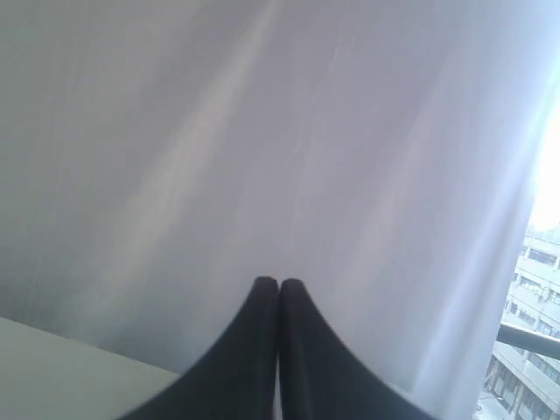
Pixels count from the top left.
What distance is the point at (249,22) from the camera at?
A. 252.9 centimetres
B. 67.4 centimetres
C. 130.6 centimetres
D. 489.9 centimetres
B
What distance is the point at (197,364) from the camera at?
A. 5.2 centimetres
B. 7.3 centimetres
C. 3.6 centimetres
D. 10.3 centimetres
B
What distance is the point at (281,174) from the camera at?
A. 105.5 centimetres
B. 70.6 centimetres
B
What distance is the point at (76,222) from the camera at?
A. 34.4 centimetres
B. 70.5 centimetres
B
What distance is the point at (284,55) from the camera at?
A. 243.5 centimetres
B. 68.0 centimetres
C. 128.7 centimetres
B
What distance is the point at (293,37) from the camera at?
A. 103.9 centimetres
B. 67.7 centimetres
B
